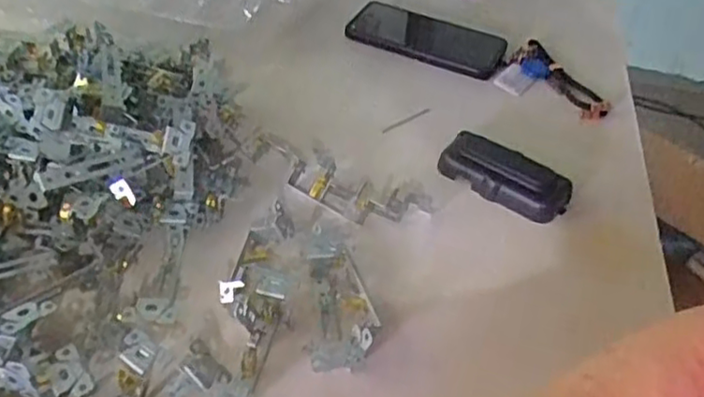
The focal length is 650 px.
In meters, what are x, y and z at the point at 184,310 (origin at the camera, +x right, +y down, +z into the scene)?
(-0.112, 0.075, 0.434)

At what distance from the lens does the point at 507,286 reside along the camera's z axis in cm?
46.9

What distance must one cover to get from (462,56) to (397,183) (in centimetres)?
26.3

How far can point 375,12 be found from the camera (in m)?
0.78

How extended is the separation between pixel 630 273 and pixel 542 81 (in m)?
0.26

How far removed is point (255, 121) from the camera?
59.1cm

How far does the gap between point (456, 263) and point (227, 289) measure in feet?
0.55

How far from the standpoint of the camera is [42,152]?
17.90 inches

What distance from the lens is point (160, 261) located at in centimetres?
45.7

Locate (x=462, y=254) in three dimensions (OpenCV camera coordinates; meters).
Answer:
(0.083, 0.042, 0.486)

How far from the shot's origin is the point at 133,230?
44.2 centimetres

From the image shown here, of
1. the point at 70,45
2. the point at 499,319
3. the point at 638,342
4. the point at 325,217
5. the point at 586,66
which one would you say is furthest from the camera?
the point at 586,66

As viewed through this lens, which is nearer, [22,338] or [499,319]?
[22,338]

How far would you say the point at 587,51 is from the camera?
959mm

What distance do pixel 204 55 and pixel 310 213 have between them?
228 millimetres

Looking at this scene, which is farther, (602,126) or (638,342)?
(602,126)

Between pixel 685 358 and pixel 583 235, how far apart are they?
194 millimetres

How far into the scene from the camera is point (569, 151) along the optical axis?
0.60 meters

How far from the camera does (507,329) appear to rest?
17.39 inches

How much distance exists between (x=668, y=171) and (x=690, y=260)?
11.07 inches

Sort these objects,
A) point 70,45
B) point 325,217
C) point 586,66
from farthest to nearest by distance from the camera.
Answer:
point 586,66
point 70,45
point 325,217

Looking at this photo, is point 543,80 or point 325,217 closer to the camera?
point 325,217

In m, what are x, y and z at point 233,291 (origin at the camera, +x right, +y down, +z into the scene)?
(-0.077, 0.060, 0.420)
